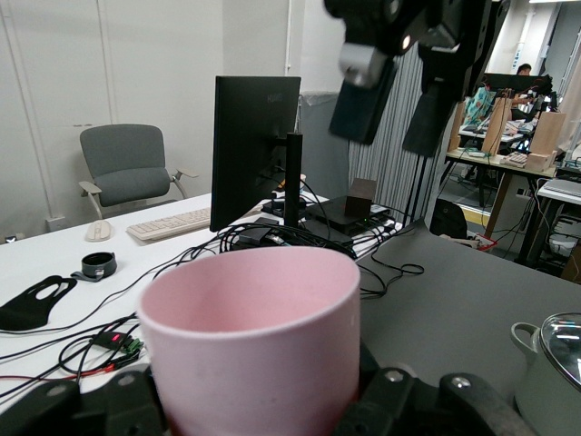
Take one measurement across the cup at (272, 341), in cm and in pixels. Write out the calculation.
Physical size ≈ 6.4 cm
Opposite edges: (145, 341), (359, 341)
Size in pixels = 359 − 145 = 214 px
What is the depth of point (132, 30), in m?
1.99
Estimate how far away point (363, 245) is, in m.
1.06
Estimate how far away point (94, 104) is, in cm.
196.6
